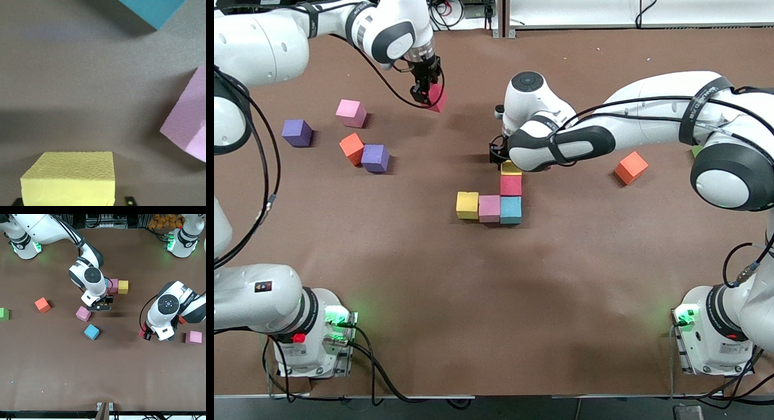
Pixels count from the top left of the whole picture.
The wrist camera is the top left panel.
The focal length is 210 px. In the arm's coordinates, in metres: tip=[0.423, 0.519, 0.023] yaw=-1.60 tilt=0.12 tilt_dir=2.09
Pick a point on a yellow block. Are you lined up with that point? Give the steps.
Yellow block: pixel (69, 196)
Going straight down, the gripper lands at: (75, 203)
Gap right in the picture ≈ 0.002 m
Gap up in the picture ≈ 0.025 m
Picture right, in the arm's axes = (cos(yaw), sin(yaw)) = (cos(-1.60), sin(-1.60)) = (-0.029, -1.000)
Picture up, in the arm's axes = (-sin(yaw), cos(yaw)) = (1.000, -0.029)
Move = gap right × picture right + gap up × picture up = 0.002 × (-0.029, -1.000) + 0.025 × (1.000, -0.029) = (0.025, -0.003) m
Goal = tip + move = (0.423, 0.519) + (0.025, -0.003) = (0.448, 0.516) m
Distance to move = √(0.025² + (-0.003)²) = 0.025 m
Lined up (within 0.02 m)? 0.025 ≥ 0.02, so no
